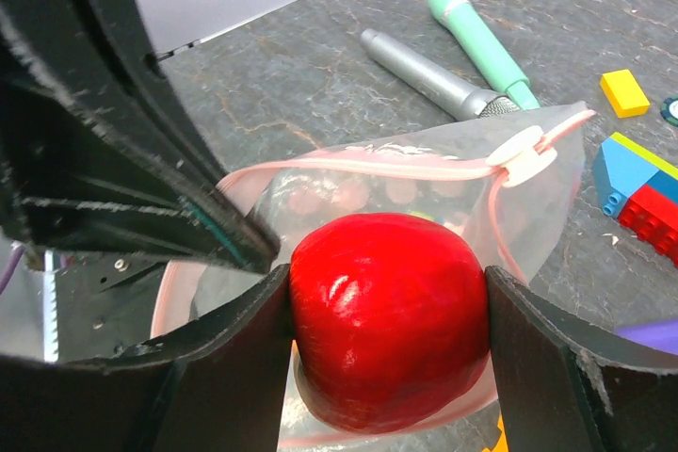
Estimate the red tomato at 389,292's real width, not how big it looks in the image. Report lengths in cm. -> about 6.0 cm
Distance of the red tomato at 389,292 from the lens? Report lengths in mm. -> about 118 mm
